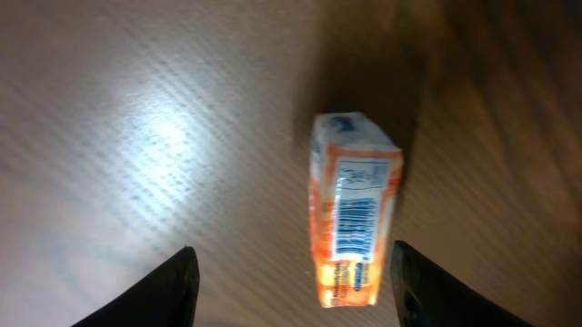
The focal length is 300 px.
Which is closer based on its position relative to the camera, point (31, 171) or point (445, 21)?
point (445, 21)

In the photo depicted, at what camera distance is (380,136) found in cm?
11.1

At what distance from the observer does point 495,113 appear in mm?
145

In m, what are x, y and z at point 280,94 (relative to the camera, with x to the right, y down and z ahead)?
(-0.004, -0.033, 0.143)

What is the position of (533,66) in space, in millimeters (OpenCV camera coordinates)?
(114, -45, 136)

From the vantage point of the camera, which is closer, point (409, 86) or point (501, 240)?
point (409, 86)

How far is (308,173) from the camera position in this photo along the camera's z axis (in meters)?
0.160

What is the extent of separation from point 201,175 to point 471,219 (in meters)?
0.156

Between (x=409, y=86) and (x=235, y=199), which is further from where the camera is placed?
(x=235, y=199)

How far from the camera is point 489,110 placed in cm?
14.5

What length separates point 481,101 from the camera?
5.63 inches

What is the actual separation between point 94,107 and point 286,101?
0.318 ft

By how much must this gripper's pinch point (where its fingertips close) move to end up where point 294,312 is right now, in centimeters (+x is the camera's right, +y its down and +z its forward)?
(0.4, 6.8, 10.6)

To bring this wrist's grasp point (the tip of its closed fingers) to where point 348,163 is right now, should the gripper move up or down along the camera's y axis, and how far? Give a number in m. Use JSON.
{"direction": "up", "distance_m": 0.034}

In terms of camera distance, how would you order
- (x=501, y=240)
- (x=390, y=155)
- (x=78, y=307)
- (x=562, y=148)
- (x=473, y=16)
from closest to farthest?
(x=390, y=155), (x=473, y=16), (x=562, y=148), (x=501, y=240), (x=78, y=307)

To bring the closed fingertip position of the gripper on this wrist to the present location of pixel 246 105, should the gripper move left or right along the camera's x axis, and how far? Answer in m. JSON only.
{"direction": "left", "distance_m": 0.020}

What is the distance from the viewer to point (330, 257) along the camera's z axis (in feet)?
0.383

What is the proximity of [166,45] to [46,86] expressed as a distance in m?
0.065

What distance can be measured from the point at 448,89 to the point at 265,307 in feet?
0.568

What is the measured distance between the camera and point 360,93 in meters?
0.142

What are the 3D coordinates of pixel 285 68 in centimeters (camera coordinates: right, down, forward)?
(-0.1, -4.4, 13.9)

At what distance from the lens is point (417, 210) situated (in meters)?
0.168

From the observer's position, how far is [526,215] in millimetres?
168

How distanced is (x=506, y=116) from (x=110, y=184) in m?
0.212

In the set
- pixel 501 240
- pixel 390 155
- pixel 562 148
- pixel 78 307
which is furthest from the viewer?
pixel 78 307

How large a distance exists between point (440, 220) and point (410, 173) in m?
0.037

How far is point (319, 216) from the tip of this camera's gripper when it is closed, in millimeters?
30
